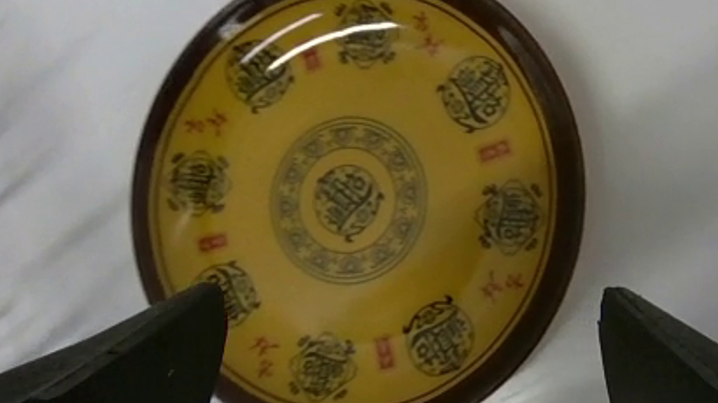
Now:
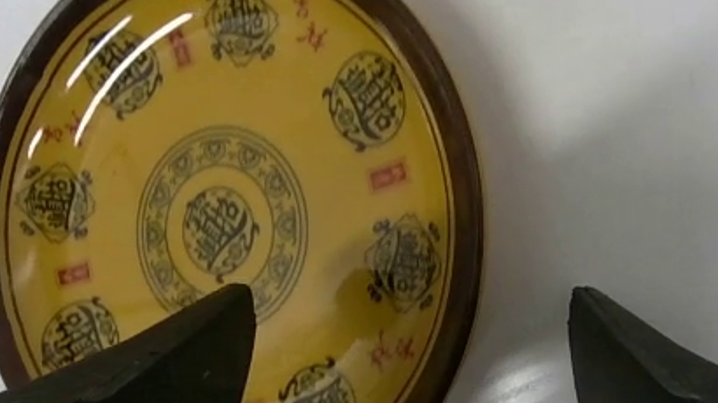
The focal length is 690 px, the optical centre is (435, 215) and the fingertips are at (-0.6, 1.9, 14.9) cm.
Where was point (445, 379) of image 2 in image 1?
[554, 301]
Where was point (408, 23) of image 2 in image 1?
[517, 32]
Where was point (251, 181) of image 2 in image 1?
[375, 159]
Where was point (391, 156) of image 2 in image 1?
[497, 136]
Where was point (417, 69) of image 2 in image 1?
[523, 68]
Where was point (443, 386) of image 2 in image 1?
[553, 307]
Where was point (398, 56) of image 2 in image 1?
[506, 58]
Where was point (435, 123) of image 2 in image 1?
[538, 108]
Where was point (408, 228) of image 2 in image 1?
[513, 190]
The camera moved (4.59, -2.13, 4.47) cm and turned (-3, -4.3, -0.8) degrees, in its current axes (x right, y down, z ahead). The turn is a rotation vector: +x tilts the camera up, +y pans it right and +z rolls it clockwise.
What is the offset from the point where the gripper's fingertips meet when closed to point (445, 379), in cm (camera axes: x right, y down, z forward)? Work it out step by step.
Match in image 1: (554, 301)
Lens distortion: small
Without the rotation = (554, 301) rotated by (3, 4.3, 0.8) degrees = (606, 268)
Shift in x = 606 - 445 = 161 px
Pixels from centre = 606 - 435 = 171 px
Depth = (focal length · move right - pixels from centre · move ahead) / shift = (690 · 4.59 - 171 · 4.47) / 161 = (3167.1 - 764.37) / 161 = 2402.73 / 161 = 14.9 cm
Right of the camera = (x - centre x) · depth / focal length = (445 - 435) · 14.9 / 690 = 0.2 cm
Down from the camera = (y - centre y) · depth / focal length = (379 - 215) · 14.9 / 690 = 3.5 cm
Offset = (right, down, depth) - fingertips = (0.2, 3.5, 14.9) - (-0.6, 1.9, 14.9) = (0.8, 1.6, 0.0) cm
Between the fingers? maybe
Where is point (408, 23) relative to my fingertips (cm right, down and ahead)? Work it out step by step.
Match in image 1: (517, 32)
Lens distortion: small
Without the rotation = (517, 32) rotated by (3, 4.3, 0.8) degrees = (575, -8)
Shift in x = 575 - 408 = 167 px
Pixels from centre = 575 - 435 = 140 px
Depth = (focal length · move right - pixels from centre · move ahead) / shift = (690 · 4.59 - 140 · 4.47) / 167 = (3167.1 - 625.8) / 167 = 2541.3 / 167 = 15.2 cm
Right of the camera = (x - centre x) · depth / focal length = (408 - 435) · 15.2 / 690 = -0.6 cm
Down from the camera = (y - centre y) · depth / focal length = (23 - 215) · 15.2 / 690 = -4.2 cm
Offset = (right, down, depth) - fingertips = (-0.6, -4.2, 15.2) - (-0.6, 1.9, 14.9) = (0.0, -6.1, 0.3) cm
Between the fingers? no
